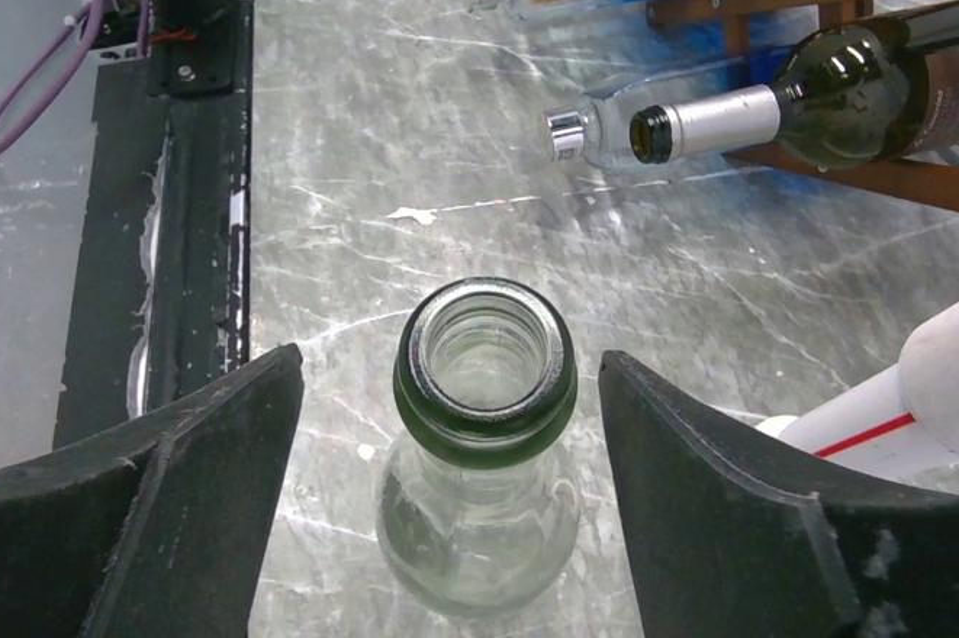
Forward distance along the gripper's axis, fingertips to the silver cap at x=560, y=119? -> Looks like 261 mm.
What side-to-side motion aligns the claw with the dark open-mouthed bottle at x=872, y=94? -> Roughly 200 mm right.
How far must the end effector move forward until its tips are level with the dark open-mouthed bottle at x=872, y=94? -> About 186 mm.
